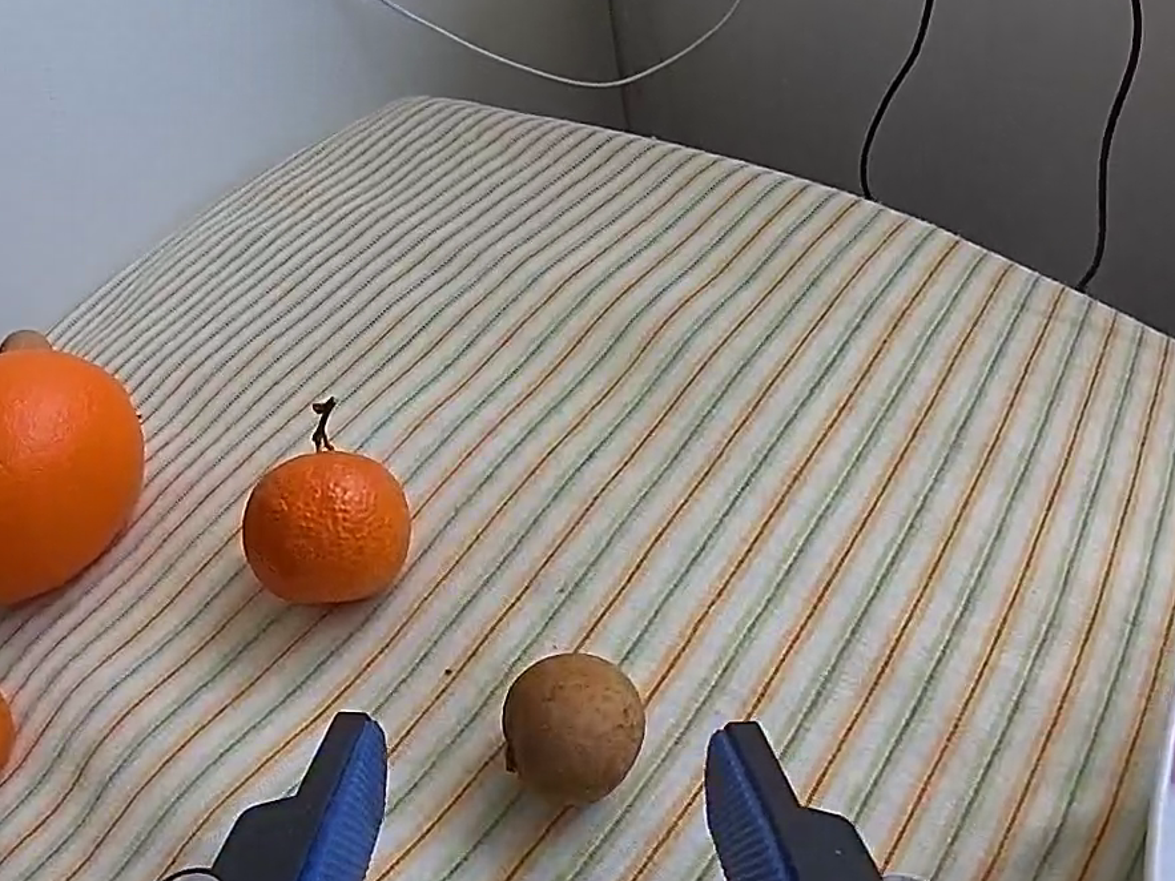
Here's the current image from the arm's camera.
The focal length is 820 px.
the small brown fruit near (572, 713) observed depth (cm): 13.3
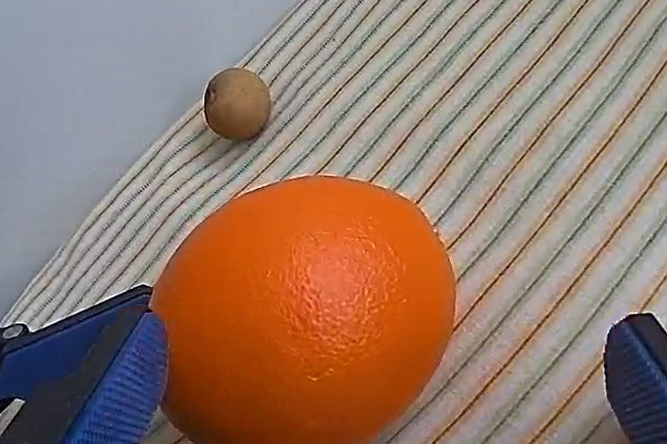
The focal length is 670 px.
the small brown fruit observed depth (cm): 23.1
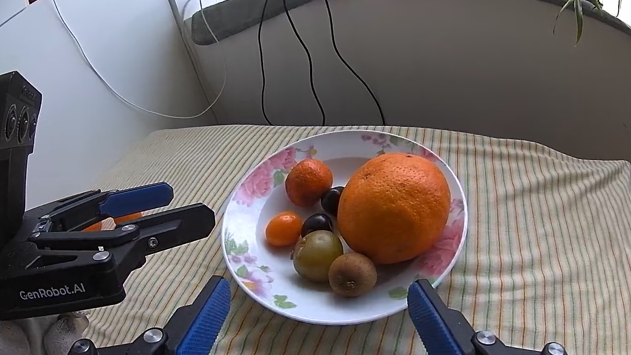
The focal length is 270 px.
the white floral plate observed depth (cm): 17.4
